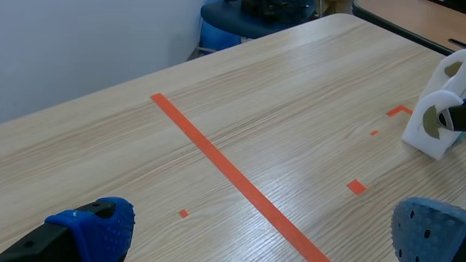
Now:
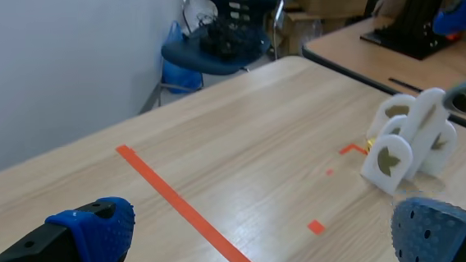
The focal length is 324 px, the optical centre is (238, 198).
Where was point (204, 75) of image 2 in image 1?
[243, 39]
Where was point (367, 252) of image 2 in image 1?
hidden
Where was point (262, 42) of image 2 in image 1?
[306, 5]
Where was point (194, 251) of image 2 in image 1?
[224, 200]
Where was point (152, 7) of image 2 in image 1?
out of view
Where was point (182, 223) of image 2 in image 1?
[214, 172]
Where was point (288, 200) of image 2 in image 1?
[327, 158]
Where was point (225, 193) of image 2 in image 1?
[260, 146]
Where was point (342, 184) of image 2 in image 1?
[387, 146]
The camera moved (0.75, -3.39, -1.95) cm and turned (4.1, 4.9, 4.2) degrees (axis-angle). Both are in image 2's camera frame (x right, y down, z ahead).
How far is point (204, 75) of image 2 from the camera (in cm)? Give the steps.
Same point in image 1: (243, 39)
Lens distortion: small
Without the rotation = (243, 39) rotated by (-4.1, -4.9, -4.2) degrees = (205, 67)
Disparity in y = 67 − 75 = -8 px, too small to triangulate
Estimated depth ≈ 198.4 cm
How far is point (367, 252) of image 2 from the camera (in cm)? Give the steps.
Same point in image 1: hidden, so can't triangulate
Estimated depth ≈ 41.7 cm
